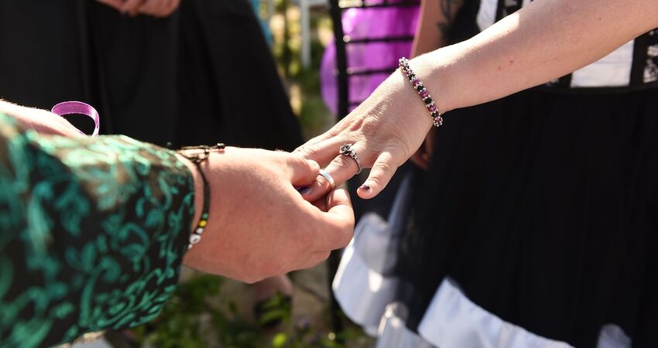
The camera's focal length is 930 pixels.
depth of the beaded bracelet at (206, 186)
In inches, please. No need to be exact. 22 in.
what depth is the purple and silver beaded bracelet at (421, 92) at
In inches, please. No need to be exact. 26 in.
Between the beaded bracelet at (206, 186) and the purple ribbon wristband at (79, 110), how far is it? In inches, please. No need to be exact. 6 in.
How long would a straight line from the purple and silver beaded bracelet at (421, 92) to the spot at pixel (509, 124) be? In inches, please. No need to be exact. 5 in.
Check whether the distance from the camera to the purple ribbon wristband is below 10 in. No.
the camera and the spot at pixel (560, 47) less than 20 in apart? No.
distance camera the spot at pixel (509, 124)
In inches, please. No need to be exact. 30 in.
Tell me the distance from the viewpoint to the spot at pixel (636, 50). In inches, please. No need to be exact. 27 in.
